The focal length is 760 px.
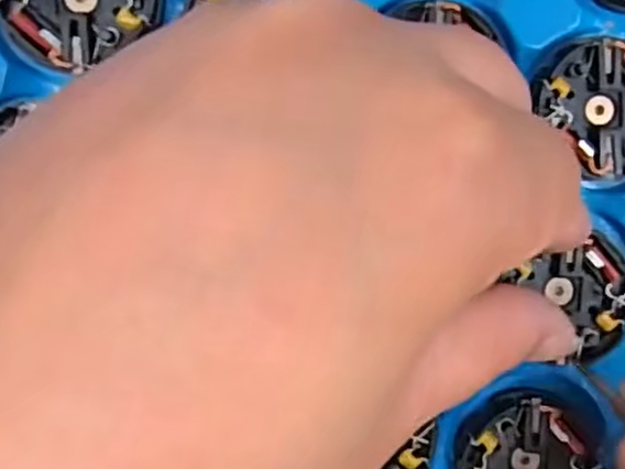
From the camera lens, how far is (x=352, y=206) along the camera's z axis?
84 millimetres

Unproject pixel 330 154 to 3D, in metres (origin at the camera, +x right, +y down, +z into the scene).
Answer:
(0.002, -0.009, 0.084)

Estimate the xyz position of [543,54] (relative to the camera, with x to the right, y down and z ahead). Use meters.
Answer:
(0.052, -0.040, 0.163)

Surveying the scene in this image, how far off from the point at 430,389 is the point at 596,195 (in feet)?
0.237

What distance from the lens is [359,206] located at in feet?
0.277

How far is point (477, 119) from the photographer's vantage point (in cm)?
8.8

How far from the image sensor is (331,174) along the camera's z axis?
0.084 metres

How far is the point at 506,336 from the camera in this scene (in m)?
0.140

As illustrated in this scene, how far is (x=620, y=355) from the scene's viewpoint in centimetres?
17.0

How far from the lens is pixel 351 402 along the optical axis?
9.3cm

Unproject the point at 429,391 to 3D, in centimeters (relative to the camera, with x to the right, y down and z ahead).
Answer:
(1.9, 2.5, 12.2)

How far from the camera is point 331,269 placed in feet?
0.275

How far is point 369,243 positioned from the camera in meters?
0.084

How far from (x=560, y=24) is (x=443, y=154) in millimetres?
94

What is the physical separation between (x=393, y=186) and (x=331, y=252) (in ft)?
0.033
